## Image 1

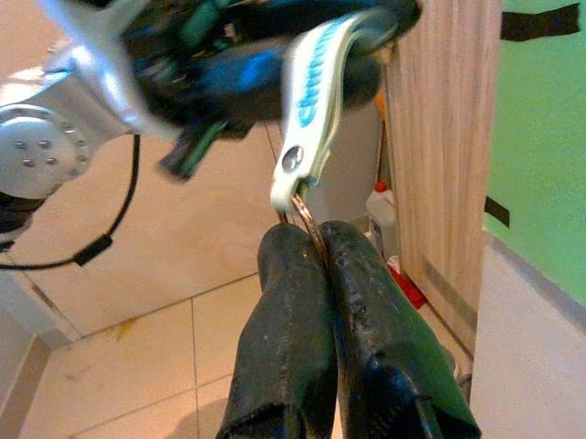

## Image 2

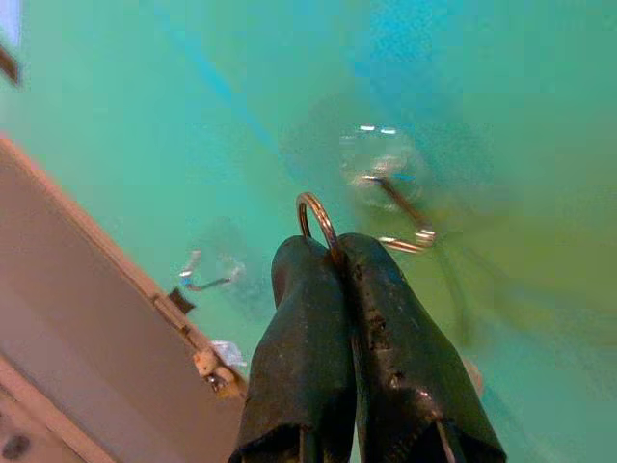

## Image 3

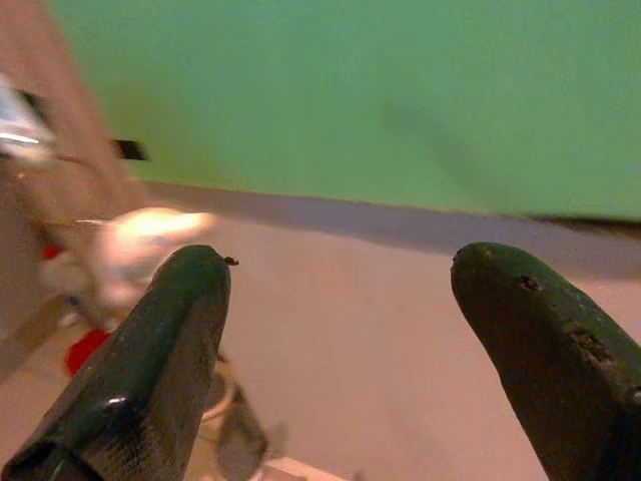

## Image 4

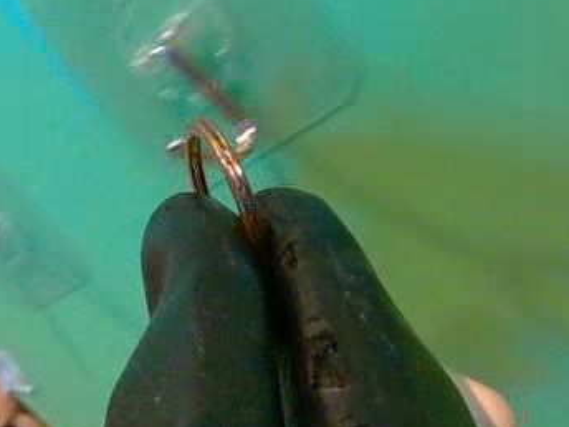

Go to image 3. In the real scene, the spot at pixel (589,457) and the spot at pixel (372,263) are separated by two hundred sixty-six millimetres, point to point.
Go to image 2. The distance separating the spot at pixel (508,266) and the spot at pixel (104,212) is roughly two hundred thirty-six millimetres.
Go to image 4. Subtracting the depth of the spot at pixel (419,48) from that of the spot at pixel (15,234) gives eighty-eight millimetres.
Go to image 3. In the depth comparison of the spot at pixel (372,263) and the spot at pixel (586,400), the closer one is the spot at pixel (586,400).
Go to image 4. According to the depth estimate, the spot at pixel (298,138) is one hundred thirty-one millimetres from the camera.
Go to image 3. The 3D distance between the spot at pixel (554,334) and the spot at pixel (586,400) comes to ten millimetres.
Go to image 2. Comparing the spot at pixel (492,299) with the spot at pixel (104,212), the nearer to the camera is the spot at pixel (492,299).
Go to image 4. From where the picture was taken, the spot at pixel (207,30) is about one hundred twenty-four millimetres away.
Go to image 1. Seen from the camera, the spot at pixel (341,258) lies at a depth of seventy-nine millimetres.
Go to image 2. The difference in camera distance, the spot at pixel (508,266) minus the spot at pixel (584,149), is twenty-five millimetres.
